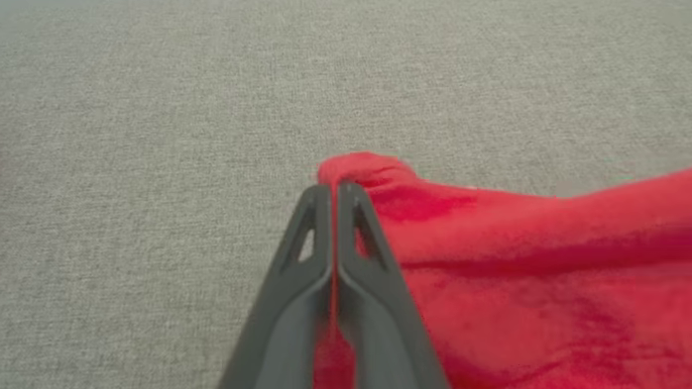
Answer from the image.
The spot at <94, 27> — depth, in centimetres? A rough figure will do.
about 29 centimetres

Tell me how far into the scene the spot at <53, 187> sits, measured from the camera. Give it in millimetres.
about 197 millimetres

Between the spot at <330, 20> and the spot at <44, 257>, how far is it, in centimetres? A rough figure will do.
about 21 centimetres

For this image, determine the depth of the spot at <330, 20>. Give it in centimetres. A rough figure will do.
about 30 centimetres

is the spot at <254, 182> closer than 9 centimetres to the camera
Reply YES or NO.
NO

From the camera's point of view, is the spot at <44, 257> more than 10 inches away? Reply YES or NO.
NO

